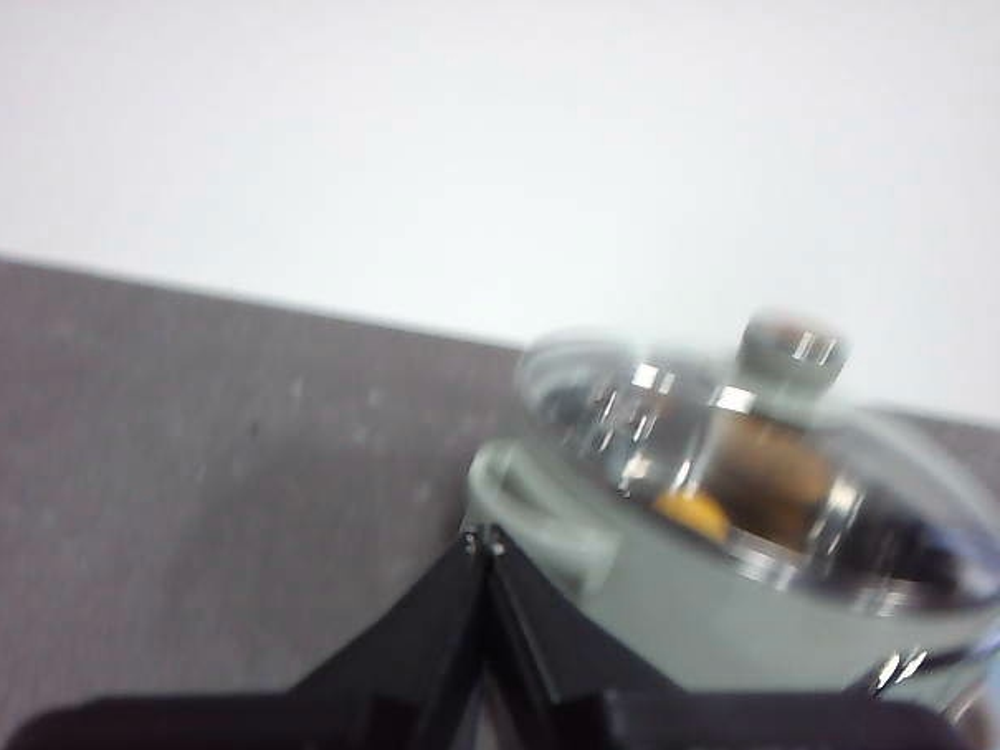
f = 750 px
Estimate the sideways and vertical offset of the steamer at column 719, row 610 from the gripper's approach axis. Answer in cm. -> Right by 8.4 cm, then down by 9.3 cm
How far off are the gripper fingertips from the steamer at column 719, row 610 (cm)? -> Approx. 16.6 cm
